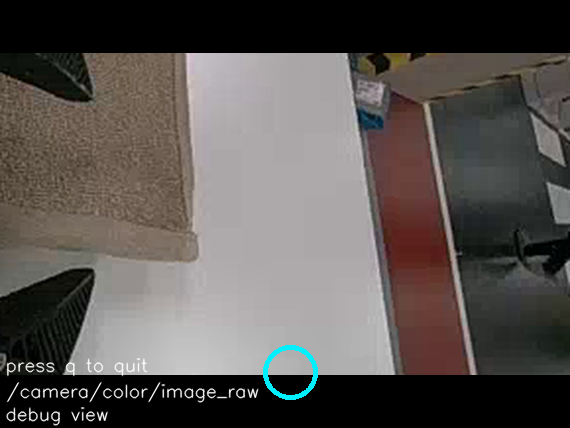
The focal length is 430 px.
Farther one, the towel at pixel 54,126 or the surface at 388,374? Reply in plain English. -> Comparing the surface at 388,374 and the towel at pixel 54,126, the more distant object is the surface at 388,374.
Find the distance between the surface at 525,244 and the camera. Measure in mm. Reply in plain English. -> Along the camera's viewing axis, the surface at 525,244 is 4374 millimetres out.
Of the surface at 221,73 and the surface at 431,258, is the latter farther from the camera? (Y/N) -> Y
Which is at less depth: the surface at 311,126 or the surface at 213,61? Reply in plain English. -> When the surface at 311,126 and the surface at 213,61 are compared by distance to the camera, the closer is the surface at 213,61.
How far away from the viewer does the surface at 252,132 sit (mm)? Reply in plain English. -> Looking through the camera, the surface at 252,132 is about 330 millimetres away.
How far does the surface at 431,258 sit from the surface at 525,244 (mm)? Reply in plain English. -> The estimated distance from the surface at 431,258 to the surface at 525,244 is 2325 millimetres.
